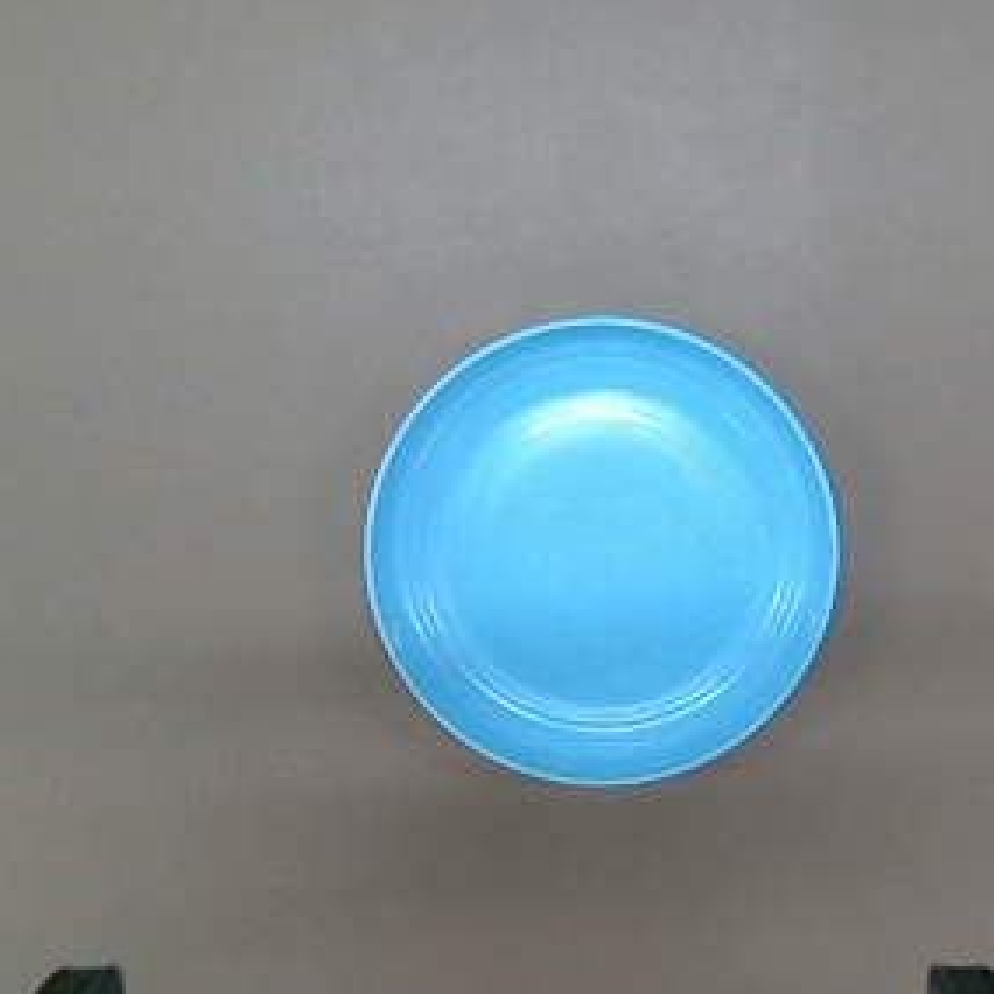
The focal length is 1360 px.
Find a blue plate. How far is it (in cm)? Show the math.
Pixel: (600, 537)
Edge pixels: (369, 551), (838, 551)
Size in pixels = 838 - 369 = 469 px
Actual size ~ 19.7 cm
Distance = focal length * actual size / size in pixels = 1360 * 19.7 / 469 = 57.1 cm
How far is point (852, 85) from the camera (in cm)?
57.3
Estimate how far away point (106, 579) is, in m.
0.591
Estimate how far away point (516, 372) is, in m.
0.571
